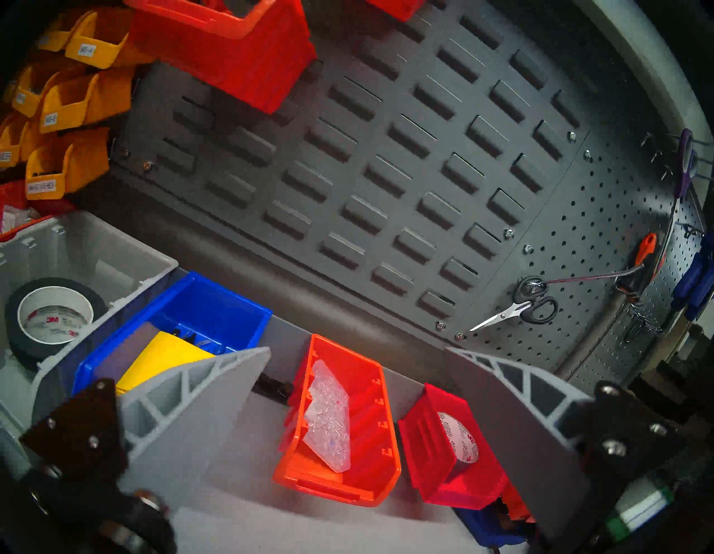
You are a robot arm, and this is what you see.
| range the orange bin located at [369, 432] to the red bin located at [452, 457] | 10 cm |
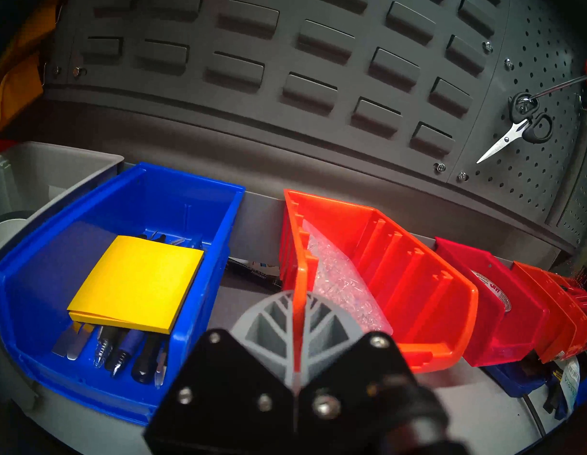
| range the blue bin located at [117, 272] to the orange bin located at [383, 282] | 21 cm |
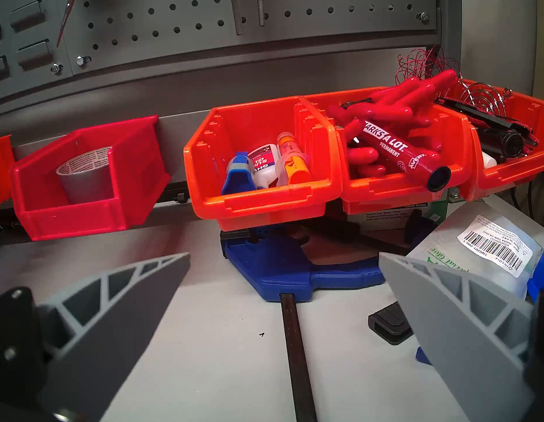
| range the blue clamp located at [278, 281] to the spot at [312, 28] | 28 cm |
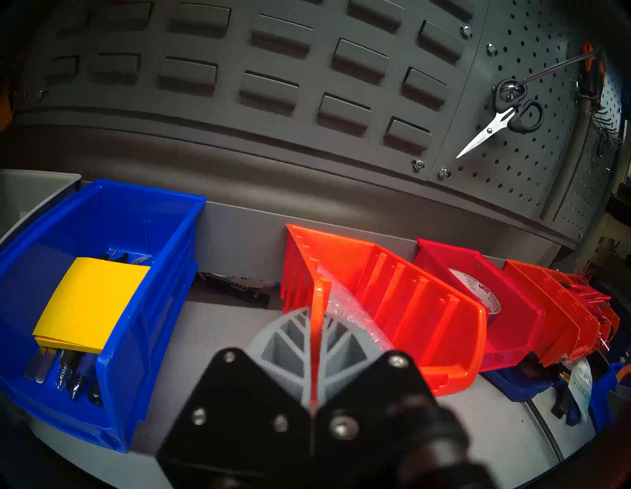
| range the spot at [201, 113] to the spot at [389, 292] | 23 cm |
